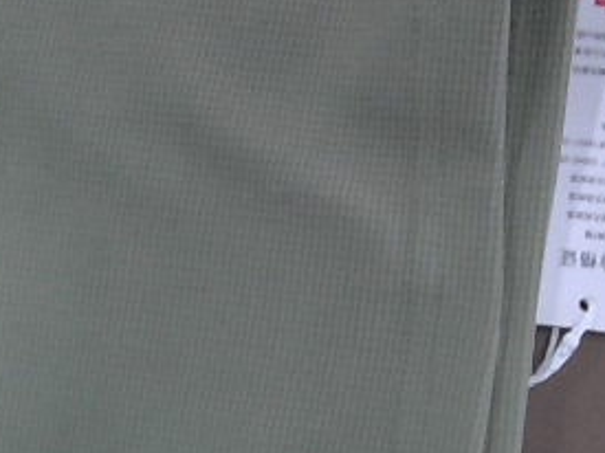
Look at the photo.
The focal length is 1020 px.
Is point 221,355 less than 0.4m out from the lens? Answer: Yes
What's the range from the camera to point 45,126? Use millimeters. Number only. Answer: 265
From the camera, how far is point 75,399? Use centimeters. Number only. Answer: 27
